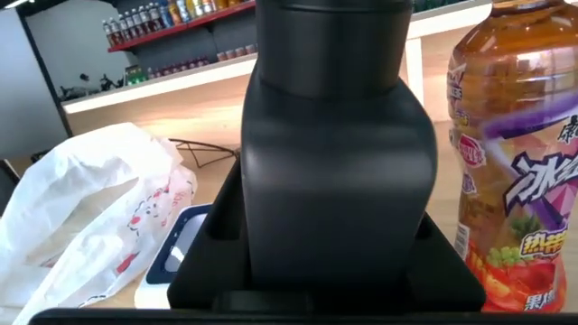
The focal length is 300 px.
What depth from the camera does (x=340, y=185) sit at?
0.186ft

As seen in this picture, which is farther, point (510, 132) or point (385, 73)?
point (510, 132)

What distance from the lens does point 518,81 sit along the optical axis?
0.461 feet

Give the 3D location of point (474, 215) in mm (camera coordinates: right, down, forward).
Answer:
(124, 35, 196)

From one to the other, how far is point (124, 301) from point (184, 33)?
7.513ft

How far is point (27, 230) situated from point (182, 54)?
7.017ft

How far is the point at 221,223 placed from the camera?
8.7 centimetres

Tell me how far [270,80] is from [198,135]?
70.2 centimetres

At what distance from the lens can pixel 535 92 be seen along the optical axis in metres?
0.139

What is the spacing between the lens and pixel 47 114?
623 millimetres

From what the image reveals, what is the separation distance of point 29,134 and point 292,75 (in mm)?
810

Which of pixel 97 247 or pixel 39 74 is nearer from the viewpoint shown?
pixel 97 247

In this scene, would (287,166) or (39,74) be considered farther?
(39,74)

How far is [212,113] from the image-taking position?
2.211ft

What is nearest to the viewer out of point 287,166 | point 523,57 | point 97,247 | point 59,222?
point 287,166

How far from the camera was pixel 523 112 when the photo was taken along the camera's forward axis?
0.145 m

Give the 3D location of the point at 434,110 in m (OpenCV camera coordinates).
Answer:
(0.248, -0.088, 0.500)

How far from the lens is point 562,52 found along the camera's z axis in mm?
132

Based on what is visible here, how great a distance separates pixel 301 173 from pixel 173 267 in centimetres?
25.0

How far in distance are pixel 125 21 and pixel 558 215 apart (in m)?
2.741

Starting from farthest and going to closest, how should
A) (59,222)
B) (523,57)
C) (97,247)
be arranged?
1. (59,222)
2. (97,247)
3. (523,57)

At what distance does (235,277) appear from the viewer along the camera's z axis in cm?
7.1

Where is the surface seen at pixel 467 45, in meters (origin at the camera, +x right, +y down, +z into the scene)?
(0.095, -0.062, 0.157)
